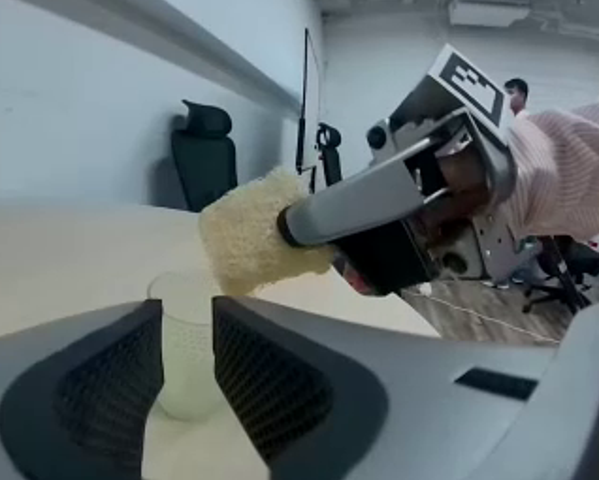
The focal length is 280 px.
How do the point at (415,176) and the point at (437,36) compare, which is closer to the camera? -> the point at (415,176)
Q: distance between the point at (326,25) and the point at (437,36) in centimetres? -> 151.8 cm
Does the camera see the point at (326,25) at a greater distance than the point at (447,166)? Return a boolean. -> true
Let me know the depth of the point at (364,64). Answer in centimetres. -> 348.9 cm
How do the point at (121,251) and the point at (185,27) compare, which is closer to the camera? -> the point at (121,251)
Say how far the point at (121,251) is from the point at (415,176). Answer in centimetres. -> 44.5 cm
Measure how far the point at (185,27) and the point at (364,64) are from each other. Answer in centimetres. -> 327.9 cm
